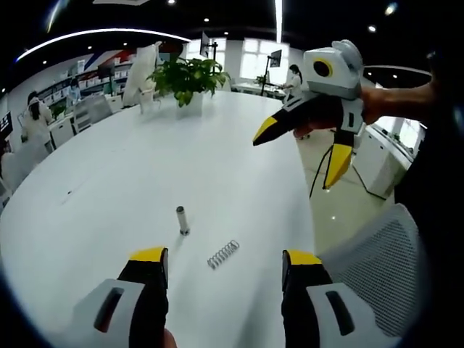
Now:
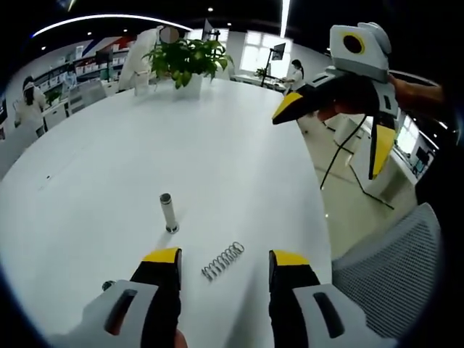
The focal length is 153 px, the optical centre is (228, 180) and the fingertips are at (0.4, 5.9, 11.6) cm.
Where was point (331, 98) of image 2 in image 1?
[306, 118]
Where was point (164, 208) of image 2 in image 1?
[179, 216]
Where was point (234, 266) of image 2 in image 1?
[232, 259]
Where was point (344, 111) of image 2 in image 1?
[317, 127]
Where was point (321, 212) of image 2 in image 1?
[309, 216]
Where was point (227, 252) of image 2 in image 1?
[226, 248]
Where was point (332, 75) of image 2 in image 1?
[305, 98]
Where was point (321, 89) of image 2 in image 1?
[295, 112]
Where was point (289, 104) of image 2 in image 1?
[266, 128]
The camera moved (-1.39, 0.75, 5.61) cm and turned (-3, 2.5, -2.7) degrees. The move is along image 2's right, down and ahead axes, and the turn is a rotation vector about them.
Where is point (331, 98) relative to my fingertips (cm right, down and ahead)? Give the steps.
Same point in image 1: (306, 118)
Lens distortion: too large to triangulate
Estimated depth ≈ 13.6 cm
Right of the camera ≈ 12.7 cm
Down from the camera ≈ -10.0 cm
From the fingertips = (right, down, depth) − fingertips = (12.7, -10.0, 13.6) − (0.4, 5.9, 11.6) = (12.3, -15.9, 2.0) cm
Between the fingers? no
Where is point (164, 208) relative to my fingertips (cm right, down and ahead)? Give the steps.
Same point in image 1: (179, 216)
Lens distortion: small
Without the rotation = (179, 216) rotated by (3, -2.5, 2.7) degrees = (171, 206)
Disparity in x = 171 − 164 = 7 px, too small to triangulate
Estimated depth ≈ 14.0 cm
Right of the camera ≈ -6.3 cm
Down from the camera ≈ 2.7 cm
From the fingertips = (right, down, depth) − fingertips = (-6.3, 2.7, 14.0) − (0.4, 5.9, 11.6) = (-6.7, -3.2, 2.4) cm
Between the fingers? no
